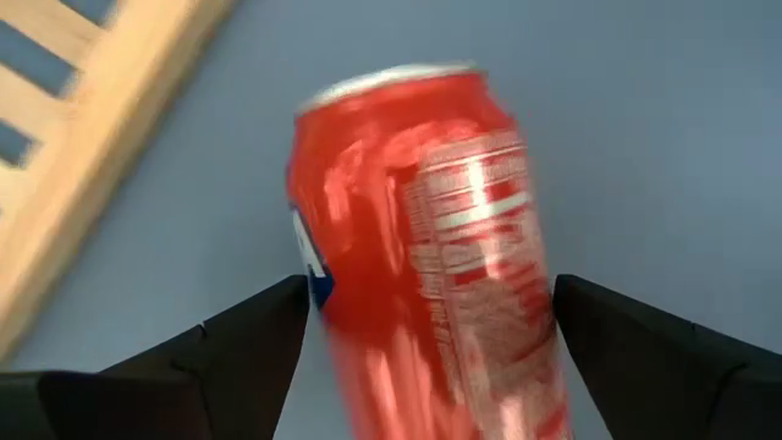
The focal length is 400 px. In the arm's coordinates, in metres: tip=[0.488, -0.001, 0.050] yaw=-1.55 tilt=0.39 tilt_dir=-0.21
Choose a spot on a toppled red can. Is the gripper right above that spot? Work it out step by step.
Toppled red can: pixel (428, 245)
Spot straight below the gripper: (431, 291)
Error right in the image: about -0.006 m
Error up in the image: about 0.013 m
Image right, in the arm's axes = (cos(yaw), sin(yaw)) = (cos(-1.55), sin(-1.55)) = (0.021, -1.000)
Image up, in the arm's axes = (-sin(yaw), cos(yaw)) = (1.000, 0.021)
Move = error right * image right + error up * image up = -0.006 * (0.021, -1.000) + 0.013 * (1.000, 0.021) = (0.013, 0.006) m
Goal = tip + move = (0.488, -0.001) + (0.013, 0.006) = (0.501, 0.005) m
Length of the move = sqrt(0.013^2 + 0.006^2) = 0.014 m
Lined up (within 0.02 m)? 0.014 < 0.02, so yes
